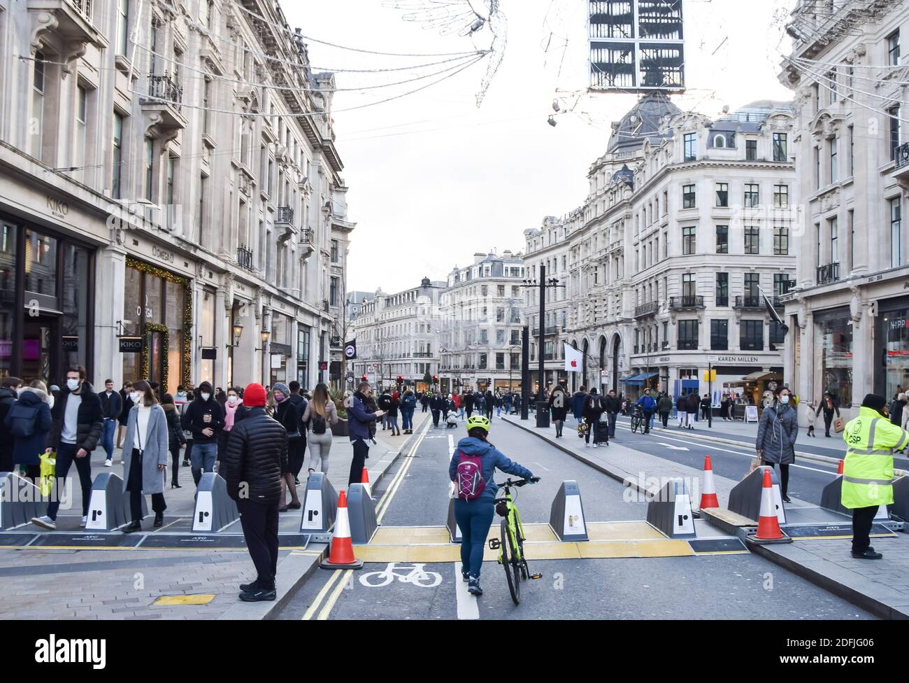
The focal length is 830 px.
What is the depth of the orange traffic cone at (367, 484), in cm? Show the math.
Edge pixels: (364, 466), (371, 499)
Physical size ≈ 43.5 cm
Apparent size = √((371 − 364)² + (499 − 466)²) = 34 px
Distance = focal length × physical size ÷ apparent size = 830 × 43.5 ÷ 34 = 1061.9 cm
